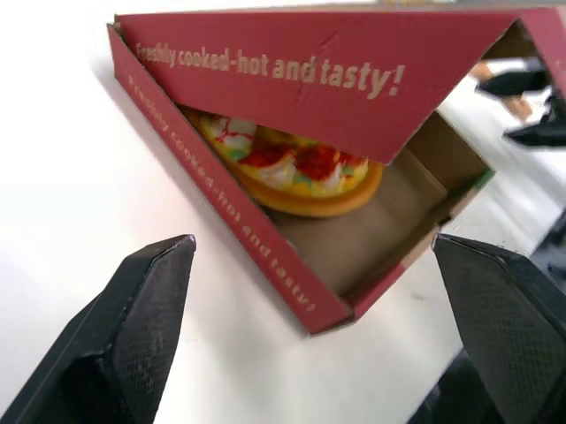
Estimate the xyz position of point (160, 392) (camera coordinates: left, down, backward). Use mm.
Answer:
(27, 39, -75)

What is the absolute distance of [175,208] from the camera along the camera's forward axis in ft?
0.674

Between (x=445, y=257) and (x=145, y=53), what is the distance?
0.626ft

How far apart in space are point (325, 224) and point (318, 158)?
48mm

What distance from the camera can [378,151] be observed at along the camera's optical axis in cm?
11.7

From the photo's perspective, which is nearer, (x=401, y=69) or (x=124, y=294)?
(x=124, y=294)

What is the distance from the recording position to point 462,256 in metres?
0.087

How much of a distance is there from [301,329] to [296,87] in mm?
131

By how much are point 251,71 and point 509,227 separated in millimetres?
329

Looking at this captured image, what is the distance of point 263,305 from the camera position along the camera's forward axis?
0.643 feet

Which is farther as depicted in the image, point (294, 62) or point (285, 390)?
point (285, 390)

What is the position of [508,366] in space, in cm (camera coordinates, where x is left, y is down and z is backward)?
(-4.5, 3.1, -6.9)

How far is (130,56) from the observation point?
0.657 ft

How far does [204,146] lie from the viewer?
189mm

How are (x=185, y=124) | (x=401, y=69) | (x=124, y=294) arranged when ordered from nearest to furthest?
(x=124, y=294)
(x=401, y=69)
(x=185, y=124)

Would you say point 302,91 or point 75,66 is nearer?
point 302,91

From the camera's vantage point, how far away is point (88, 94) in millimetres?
220

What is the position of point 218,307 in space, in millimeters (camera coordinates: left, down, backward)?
(34, 52, -185)

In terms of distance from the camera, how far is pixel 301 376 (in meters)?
0.184

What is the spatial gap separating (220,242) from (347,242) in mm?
89

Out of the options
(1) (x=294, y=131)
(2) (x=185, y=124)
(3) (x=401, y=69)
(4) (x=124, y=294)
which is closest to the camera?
(4) (x=124, y=294)

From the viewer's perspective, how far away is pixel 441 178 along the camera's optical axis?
0.314 m

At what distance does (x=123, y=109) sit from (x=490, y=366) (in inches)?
9.12
